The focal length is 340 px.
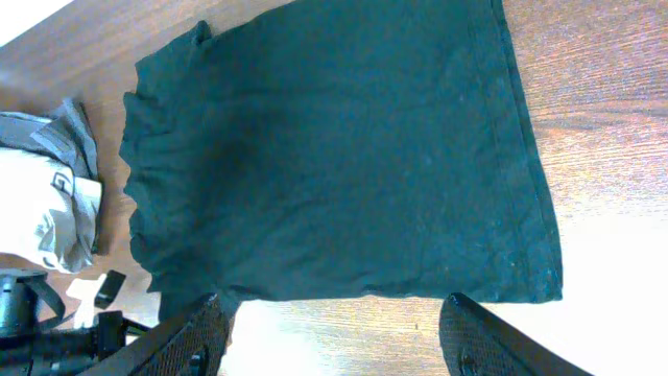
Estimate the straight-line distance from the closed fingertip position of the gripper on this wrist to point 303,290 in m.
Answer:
0.32

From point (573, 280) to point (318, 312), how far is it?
0.26m

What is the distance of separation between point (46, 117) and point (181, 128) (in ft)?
1.16

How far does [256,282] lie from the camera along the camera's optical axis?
0.43 metres

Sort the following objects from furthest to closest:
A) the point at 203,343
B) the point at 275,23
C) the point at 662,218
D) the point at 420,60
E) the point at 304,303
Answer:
the point at 275,23, the point at 304,303, the point at 420,60, the point at 662,218, the point at 203,343

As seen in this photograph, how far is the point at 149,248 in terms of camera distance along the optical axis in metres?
0.51

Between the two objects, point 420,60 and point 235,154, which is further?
point 235,154

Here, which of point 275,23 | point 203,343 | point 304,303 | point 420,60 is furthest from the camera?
point 275,23

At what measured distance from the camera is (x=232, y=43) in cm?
46.5

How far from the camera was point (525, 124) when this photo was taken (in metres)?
0.31

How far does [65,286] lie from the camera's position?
62.3 centimetres

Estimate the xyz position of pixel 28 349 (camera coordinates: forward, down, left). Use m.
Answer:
(0.363, 0.175, 0.326)

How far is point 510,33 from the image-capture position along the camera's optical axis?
0.32 meters

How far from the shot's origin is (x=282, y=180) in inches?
16.61

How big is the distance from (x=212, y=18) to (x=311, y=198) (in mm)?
313

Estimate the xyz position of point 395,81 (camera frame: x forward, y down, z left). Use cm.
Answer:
(36.7, -11.4, -7.0)

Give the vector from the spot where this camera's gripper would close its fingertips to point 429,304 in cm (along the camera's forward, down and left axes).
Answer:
(24.9, 8.5, -10.1)

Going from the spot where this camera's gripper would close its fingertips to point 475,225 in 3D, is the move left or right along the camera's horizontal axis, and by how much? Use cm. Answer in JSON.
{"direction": "right", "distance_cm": 14.0}

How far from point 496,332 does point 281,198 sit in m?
0.37

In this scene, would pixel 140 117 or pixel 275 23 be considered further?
pixel 140 117

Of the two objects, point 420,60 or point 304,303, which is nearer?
point 420,60

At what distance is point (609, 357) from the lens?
28.0cm

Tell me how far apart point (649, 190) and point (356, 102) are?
0.27m

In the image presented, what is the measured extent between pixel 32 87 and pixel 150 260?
1.702ft

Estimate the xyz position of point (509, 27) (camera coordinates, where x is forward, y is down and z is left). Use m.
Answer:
(0.322, -0.153, -0.172)

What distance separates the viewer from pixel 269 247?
1.398 feet

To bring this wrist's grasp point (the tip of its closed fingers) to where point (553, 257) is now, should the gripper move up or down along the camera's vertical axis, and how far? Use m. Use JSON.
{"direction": "down", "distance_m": 0.028}
